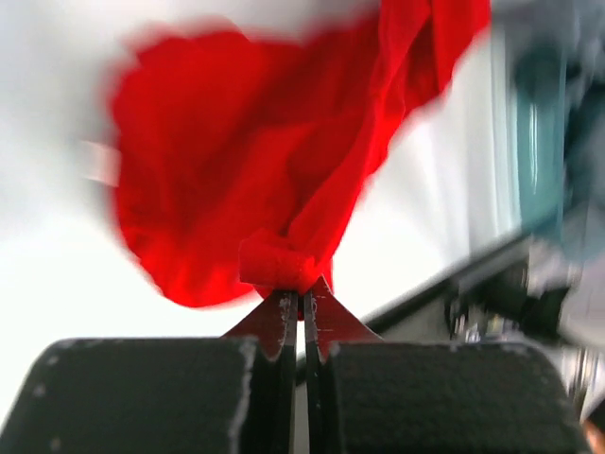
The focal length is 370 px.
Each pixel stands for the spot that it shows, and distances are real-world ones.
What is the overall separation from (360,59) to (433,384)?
340mm

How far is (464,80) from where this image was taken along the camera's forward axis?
17.77 inches

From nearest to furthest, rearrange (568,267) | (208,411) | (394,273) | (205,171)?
(208,411), (205,171), (394,273), (568,267)

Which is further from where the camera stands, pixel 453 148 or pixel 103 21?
pixel 453 148

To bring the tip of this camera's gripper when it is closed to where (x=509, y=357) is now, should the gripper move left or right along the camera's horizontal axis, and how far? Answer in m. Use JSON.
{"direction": "right", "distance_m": 0.020}

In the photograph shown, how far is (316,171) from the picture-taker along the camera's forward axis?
311mm

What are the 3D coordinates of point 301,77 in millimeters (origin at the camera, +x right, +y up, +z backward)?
(-4, 133, -321)

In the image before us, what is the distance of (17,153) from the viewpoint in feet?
0.78

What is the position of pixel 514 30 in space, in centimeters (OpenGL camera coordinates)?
(27.4, 26.1, -48.0)

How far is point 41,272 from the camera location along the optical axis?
0.26 metres

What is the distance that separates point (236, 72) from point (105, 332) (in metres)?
0.23

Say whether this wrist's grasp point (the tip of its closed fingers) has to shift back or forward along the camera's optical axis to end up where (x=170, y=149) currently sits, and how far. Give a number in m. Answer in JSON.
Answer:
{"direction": "forward", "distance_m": 0.133}

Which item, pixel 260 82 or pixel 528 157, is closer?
pixel 260 82

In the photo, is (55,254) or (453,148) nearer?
(55,254)

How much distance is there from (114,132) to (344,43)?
207 millimetres

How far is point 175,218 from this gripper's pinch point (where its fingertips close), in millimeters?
180

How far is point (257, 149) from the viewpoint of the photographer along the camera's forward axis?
0.30m

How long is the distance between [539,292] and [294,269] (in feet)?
1.68

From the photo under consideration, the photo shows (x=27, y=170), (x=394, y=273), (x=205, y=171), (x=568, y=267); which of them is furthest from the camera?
(x=568, y=267)

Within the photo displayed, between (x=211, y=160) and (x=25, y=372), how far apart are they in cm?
20.8

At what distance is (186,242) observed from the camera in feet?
0.98

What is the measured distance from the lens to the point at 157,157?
277 mm

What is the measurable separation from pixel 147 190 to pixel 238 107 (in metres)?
0.10

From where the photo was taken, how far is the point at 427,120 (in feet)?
1.42

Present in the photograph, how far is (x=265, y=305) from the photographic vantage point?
101 millimetres

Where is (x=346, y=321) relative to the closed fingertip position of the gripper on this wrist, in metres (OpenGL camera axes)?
(0.012, -0.004, 0.060)

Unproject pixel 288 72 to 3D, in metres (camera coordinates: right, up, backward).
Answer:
(-0.015, 0.136, -0.317)
